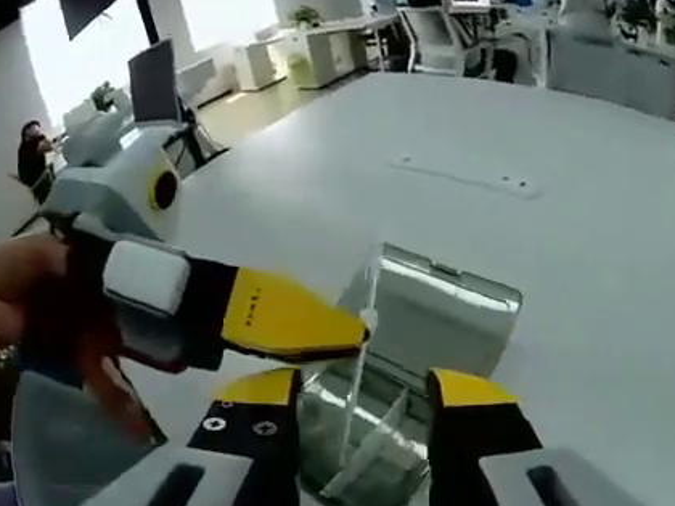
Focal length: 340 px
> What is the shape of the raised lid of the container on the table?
The raised lid is rectangular with rounded corners.
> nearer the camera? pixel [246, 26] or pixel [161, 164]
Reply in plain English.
Of pixel [246, 26] and pixel [161, 164], nearest the camera position is pixel [161, 164].
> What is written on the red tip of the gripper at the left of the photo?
That gripper tip is yellow, not red.
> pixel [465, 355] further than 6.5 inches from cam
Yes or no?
Yes.
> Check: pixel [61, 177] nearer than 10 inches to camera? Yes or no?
Yes.
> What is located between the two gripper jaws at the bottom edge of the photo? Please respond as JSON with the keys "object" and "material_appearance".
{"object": "open box", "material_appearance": "clear, transparent"}
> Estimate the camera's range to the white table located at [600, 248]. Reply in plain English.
Looking through the camera, the white table located at [600, 248] is about 14.5 inches away.
